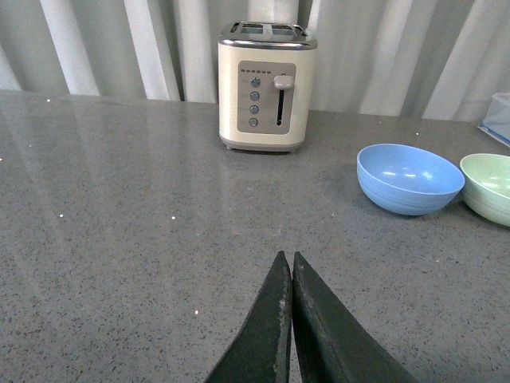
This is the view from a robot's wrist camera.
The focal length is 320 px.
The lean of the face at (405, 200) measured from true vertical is 16°.
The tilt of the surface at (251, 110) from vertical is 2°.
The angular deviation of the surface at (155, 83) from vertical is 7°.
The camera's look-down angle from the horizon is 33°.
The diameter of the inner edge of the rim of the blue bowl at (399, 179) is 12.6 centimetres.
